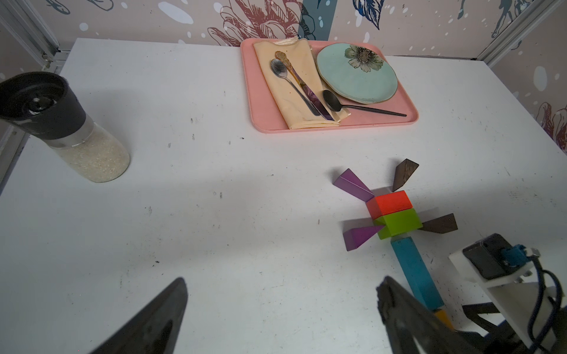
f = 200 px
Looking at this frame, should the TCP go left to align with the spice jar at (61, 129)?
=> yes
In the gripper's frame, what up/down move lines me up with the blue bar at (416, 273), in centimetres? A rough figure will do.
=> 17 cm down.
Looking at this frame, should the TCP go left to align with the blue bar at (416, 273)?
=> no
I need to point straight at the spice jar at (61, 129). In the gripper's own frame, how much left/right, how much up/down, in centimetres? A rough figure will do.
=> 23 cm left / 3 cm up.
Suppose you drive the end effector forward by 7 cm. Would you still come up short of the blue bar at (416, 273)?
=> yes
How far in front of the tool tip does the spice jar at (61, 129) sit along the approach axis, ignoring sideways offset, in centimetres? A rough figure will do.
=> Roughly 15 cm.
